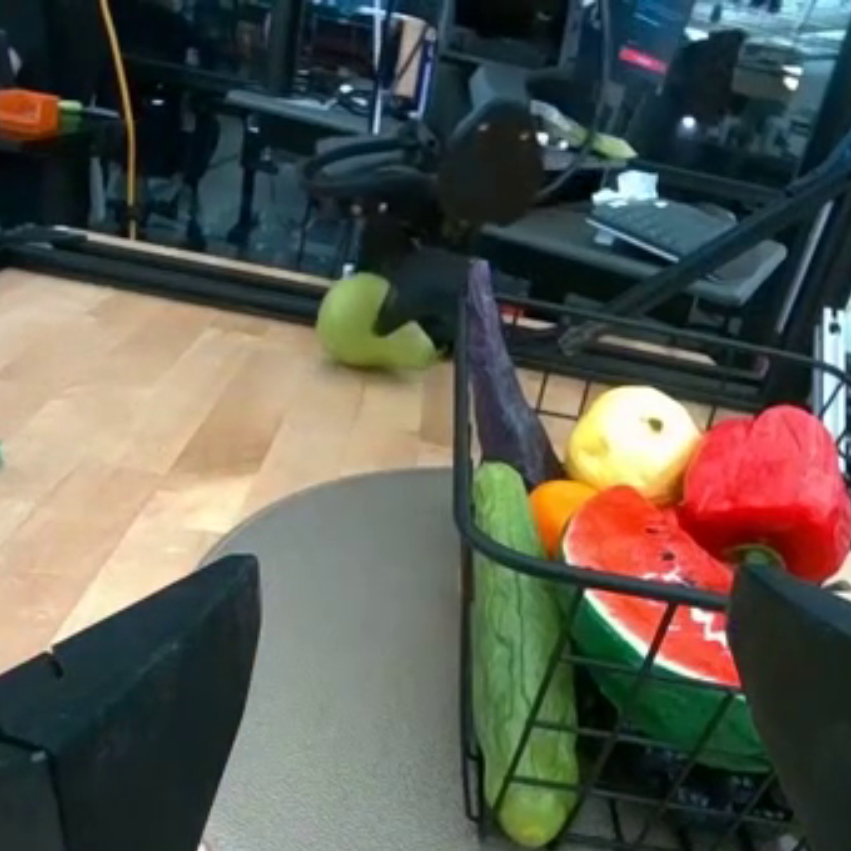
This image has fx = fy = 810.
Need the left-right offset of the cucumber at pixel <511, 664> wrt the fingertips. Measure in cm. Looks like 2.2 cm to the right.
in gripper frame, up/down to the cucumber at pixel <511, 664> (cm)? 12.0 cm down relative to the gripper axis.
Along the viewing direction, how far away is the cucumber at pixel <511, 664> (cm)? It's about 30.2 cm away.
